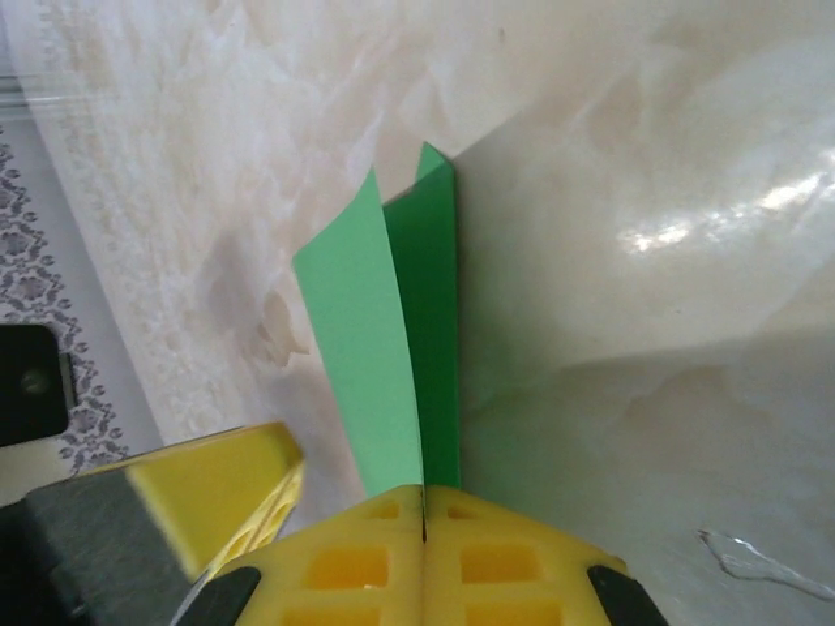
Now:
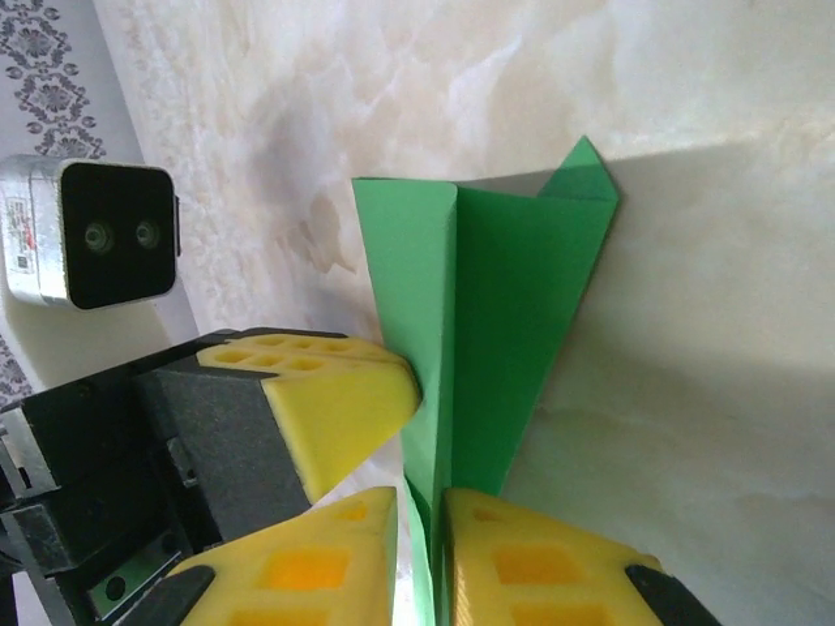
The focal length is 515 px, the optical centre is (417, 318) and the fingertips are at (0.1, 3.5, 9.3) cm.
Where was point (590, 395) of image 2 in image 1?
[498, 379]
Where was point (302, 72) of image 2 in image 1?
[240, 193]
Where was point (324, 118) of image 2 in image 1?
[262, 224]
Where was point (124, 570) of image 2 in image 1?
out of view
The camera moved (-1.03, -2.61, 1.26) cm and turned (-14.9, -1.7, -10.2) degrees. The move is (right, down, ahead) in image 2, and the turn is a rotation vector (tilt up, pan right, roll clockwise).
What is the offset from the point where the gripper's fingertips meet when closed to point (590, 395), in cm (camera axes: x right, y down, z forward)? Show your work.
In image 1: (498, 379)
Lens distortion: small
Without the rotation = (498, 379) rotated by (14.9, 1.7, 10.2) degrees = (514, 260)
Shift in y = 260 − 395 = -135 px
Pixels from centre = 260 − 318 = -58 px
Depth = (focal length × move down − pixels from centre × move ahead) / shift = (515 × (-2.61) − (-58) × 1.26) / (-135) = (-1344.15 − (-73.08)) / (-135) = -1271.07 / (-135) = 9.4 cm
Right of the camera = (x − centre x) × depth / focal length = (590 − 417) × 9.4 / 515 = 3.2 cm
Down from the camera = (y − centre y) × depth / focal length = (395 − 318) × 9.4 / 515 = 1.4 cm
From the fingertips = (right, down, depth) − fingertips = (3.2, 1.4, 9.4) − (0.1, 3.5, 9.3) = (3.1, -2.1, 0.1) cm
Is that point where the fingertips would close? no
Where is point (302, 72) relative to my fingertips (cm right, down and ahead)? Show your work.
In image 1: (240, 193)
Lens distortion: small
Without the rotation = (240, 193) rotated by (14.9, 1.7, 10.2) degrees = (278, 8)
Shift in y = 8 − 72 = -64 px
Pixels from centre = 8 − 318 = -310 px
Depth = (focal length × move down − pixels from centre × move ahead) / shift = (515 × (-2.61) − (-310) × 1.26) / (-64) = (-1344.15 − (-390.6)) / (-64) = -953.55 / (-64) = 14.9 cm
Right of the camera = (x − centre x) × depth / focal length = (302 − 417) × 14.9 / 515 = -3.3 cm
Down from the camera = (y − centre y) × depth / focal length = (72 − 318) × 14.9 / 515 = -7.1 cm
From the fingertips = (right, down, depth) − fingertips = (-3.3, -7.1, 14.9) − (0.1, 3.5, 9.3) = (-3.4, -10.6, 5.6) cm
Is that point where the fingertips would close? no
